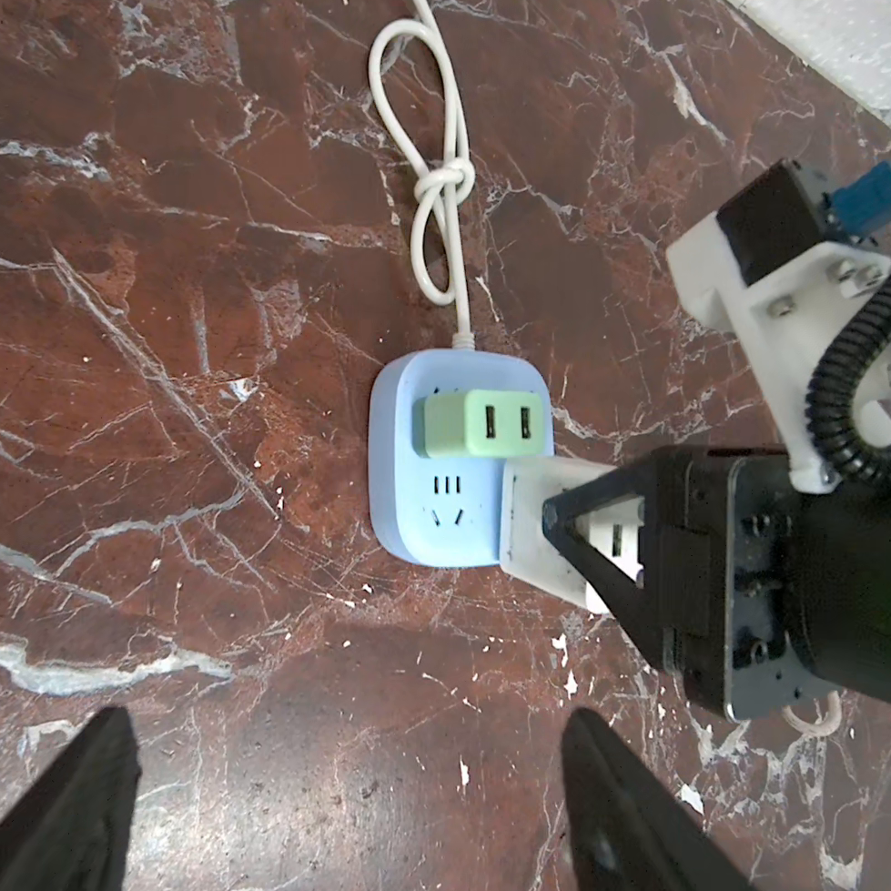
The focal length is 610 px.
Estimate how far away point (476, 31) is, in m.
0.363
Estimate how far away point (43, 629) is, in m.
0.236
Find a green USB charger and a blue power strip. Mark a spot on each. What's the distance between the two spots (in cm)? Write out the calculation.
Green USB charger: pixel (480, 420), depth ≈ 25.2 cm
Blue power strip: pixel (430, 500), depth ≈ 28.0 cm
Difference in the image plane ≈ 3.9 cm
Depth difference = 28.0 - 25.2 = 2.8 cm
Straight-line distance = √(difference in the image plane² + depth difference²) = √(3.9² + 2.8²) = 4.8 cm
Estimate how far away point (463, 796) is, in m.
0.317
